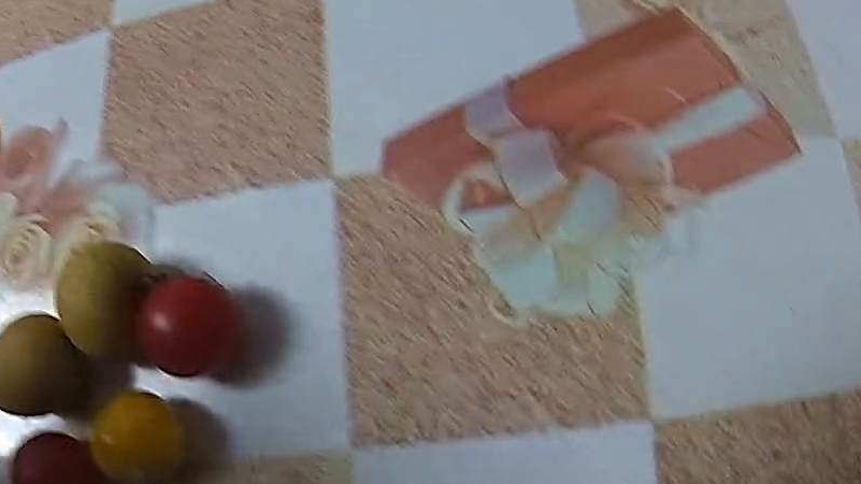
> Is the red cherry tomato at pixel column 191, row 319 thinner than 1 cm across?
no
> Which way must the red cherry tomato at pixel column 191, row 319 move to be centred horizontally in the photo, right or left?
right
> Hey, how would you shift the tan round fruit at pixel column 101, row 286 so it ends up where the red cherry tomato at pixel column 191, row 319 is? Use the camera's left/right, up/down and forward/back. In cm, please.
right: 2.2 cm, down: 0.8 cm, back: 0.3 cm
